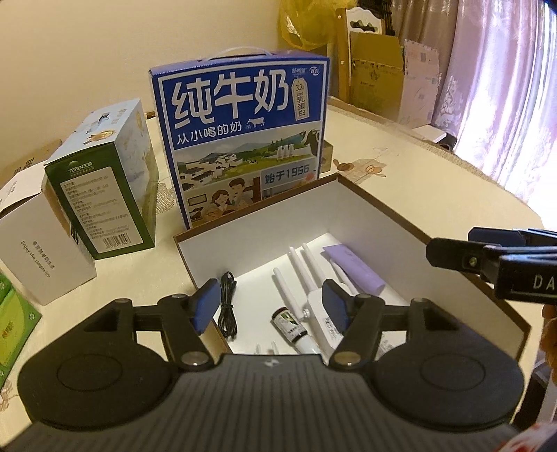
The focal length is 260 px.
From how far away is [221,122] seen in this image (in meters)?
0.28

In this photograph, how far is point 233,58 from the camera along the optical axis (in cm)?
25.5

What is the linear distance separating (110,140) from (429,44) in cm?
173.6

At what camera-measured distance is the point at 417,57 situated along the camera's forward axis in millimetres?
766

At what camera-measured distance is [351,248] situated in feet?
1.30

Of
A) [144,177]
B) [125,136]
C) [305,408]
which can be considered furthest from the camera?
[144,177]

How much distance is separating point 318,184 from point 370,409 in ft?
1.08

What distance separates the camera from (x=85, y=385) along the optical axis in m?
0.04

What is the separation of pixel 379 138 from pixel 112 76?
98.5 centimetres

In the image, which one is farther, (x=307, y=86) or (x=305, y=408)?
(x=307, y=86)

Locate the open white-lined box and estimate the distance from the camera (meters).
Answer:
[400, 223], 0.292 meters

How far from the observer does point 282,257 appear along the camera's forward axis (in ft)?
1.30

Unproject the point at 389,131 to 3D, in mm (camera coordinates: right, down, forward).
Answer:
(416, -314, 809)

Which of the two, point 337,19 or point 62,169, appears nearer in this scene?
point 62,169

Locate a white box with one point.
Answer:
[45, 257]

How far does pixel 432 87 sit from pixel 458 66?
0.45 metres

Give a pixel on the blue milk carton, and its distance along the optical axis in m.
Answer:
(240,115), 0.290 m

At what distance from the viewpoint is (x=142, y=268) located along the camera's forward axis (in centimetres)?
37.9

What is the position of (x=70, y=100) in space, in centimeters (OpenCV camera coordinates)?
(-73.8, -44.4, 66.5)

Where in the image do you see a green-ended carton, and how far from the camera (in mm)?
[104,195], 325 mm

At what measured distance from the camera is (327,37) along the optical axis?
3.151 feet
